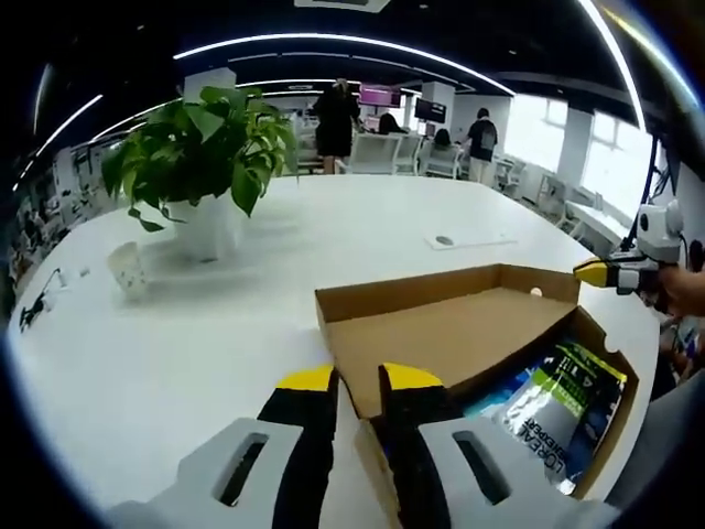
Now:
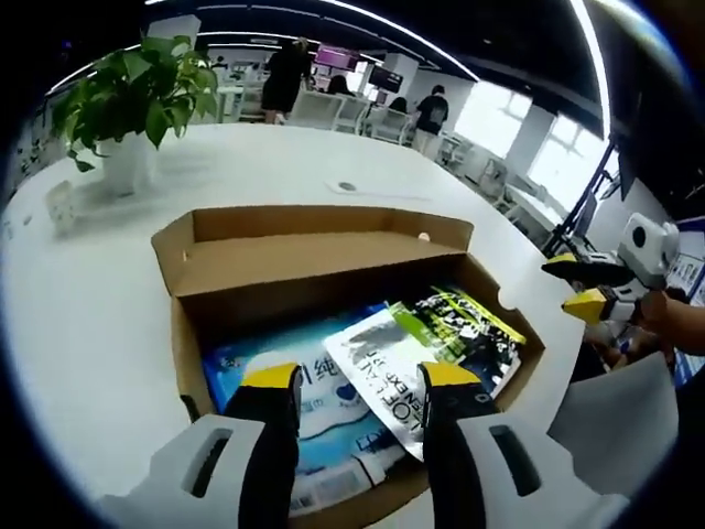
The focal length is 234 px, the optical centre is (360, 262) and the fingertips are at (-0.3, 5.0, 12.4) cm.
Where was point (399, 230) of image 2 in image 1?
[508, 286]
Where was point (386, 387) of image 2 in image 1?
[539, 444]
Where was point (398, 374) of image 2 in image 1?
[547, 432]
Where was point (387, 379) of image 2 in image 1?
[540, 438]
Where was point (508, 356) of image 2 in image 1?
[616, 396]
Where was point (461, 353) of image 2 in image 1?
[585, 402]
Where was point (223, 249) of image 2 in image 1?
[355, 331]
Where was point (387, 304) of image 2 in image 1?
[528, 372]
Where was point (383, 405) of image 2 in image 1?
[539, 458]
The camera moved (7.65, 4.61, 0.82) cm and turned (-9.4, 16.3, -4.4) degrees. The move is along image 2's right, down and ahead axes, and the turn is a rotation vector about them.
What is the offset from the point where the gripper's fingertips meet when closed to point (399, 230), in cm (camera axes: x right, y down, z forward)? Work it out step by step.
In image 1: (508, 286)
Lens distortion: too large to triangulate
Depth by eye ≈ 36.1 cm
Right of the camera = (x − centre x) × depth / focal length = (399 − 360) × 36.1 / 234 = 6.0 cm
Down from the camera = (y − centre y) × depth / focal length = (230 − 262) × 36.1 / 234 = -4.9 cm
Offset = (right, down, depth) − fingertips = (6.0, -4.9, 36.1) − (-0.3, 5.0, 12.4) = (6.3, -9.9, 23.7) cm
Between the fingers? no
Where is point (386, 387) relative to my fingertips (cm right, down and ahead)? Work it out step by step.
In image 1: (539, 444)
Lens distortion: too large to triangulate
Depth by eye ≈ 14.3 cm
Right of the camera ≈ 1.7 cm
Down from the camera ≈ 8.6 cm
Offset = (right, down, depth) − fingertips = (1.7, 8.6, 14.3) − (-0.3, 5.0, 12.4) = (2.0, 3.6, 1.9) cm
Between the fingers? no
